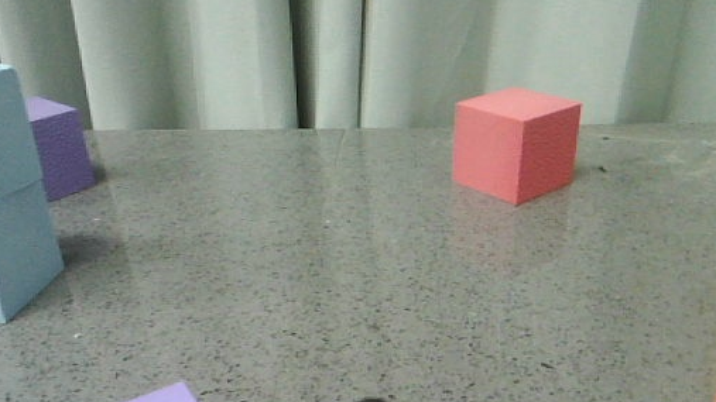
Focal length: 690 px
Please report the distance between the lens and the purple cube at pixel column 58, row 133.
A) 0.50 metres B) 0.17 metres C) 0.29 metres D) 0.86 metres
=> A) 0.50 metres
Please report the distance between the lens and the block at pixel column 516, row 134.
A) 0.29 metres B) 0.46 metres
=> B) 0.46 metres
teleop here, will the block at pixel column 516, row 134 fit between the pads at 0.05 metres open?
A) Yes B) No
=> B) No
